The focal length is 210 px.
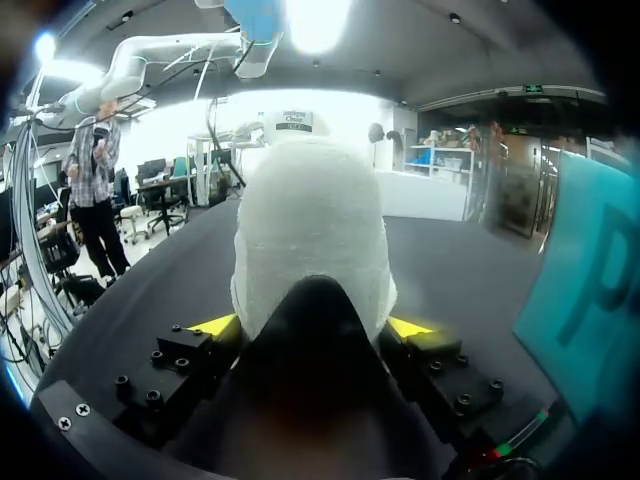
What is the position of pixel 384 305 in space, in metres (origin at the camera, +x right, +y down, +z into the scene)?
(0.034, 0.030, 0.093)

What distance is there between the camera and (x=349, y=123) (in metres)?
4.145

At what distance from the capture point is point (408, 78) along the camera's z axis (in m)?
3.214

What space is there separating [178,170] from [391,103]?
4725mm

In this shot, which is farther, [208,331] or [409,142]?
[409,142]

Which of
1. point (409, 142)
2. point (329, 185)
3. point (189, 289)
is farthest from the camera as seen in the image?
point (409, 142)

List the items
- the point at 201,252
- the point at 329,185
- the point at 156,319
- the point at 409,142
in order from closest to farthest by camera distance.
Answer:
the point at 329,185 → the point at 156,319 → the point at 201,252 → the point at 409,142

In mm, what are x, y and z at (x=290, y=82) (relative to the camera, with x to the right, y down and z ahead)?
(-475, -3342, 3463)

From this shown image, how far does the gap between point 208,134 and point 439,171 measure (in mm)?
3767

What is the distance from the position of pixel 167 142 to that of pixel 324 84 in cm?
359.1

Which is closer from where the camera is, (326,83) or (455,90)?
(455,90)

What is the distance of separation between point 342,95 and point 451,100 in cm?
240.2

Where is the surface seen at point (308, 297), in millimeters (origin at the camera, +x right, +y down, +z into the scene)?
(-2, 19, 73)

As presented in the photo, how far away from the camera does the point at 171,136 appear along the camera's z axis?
10.882ft

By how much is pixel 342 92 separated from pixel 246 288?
16.474 feet

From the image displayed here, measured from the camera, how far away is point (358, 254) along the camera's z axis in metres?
0.081

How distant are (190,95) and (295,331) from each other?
16.143 feet

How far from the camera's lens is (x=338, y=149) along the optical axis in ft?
0.248

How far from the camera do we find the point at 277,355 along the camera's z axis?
71 millimetres

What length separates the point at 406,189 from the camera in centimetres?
43.5

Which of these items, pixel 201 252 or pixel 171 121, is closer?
pixel 201 252

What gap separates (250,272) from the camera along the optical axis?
8.1 centimetres

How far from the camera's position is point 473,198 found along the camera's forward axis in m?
2.680
